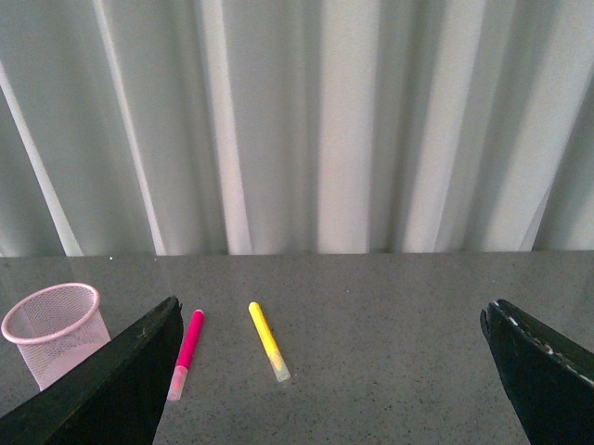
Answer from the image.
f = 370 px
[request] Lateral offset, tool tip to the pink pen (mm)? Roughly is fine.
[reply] 140mm to the left.
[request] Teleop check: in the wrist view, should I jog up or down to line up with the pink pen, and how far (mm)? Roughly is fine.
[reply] 289mm down.
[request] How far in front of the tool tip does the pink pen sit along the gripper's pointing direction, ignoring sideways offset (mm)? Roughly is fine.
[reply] Roughly 194mm.
